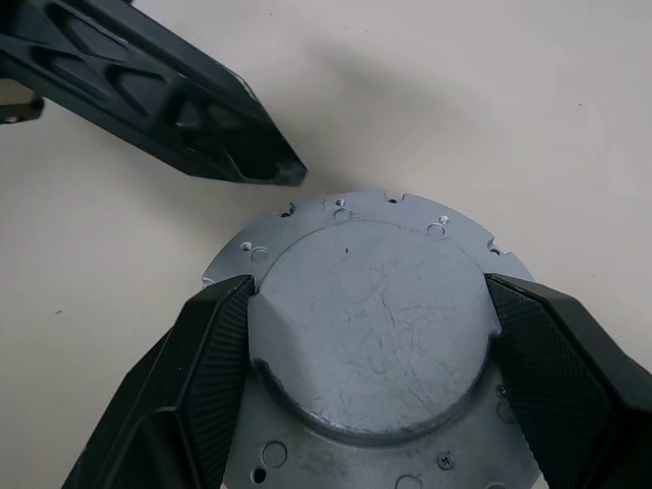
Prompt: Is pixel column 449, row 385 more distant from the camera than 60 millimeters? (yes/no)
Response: Yes.

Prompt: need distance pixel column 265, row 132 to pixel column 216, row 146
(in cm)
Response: 1.3 centimeters.

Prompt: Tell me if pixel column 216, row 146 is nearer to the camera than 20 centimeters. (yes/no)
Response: Yes.

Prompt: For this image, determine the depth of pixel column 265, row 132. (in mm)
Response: 96 millimeters.

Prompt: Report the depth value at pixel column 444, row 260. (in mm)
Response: 100 millimeters.

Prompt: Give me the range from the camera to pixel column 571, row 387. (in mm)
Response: 64 millimeters.

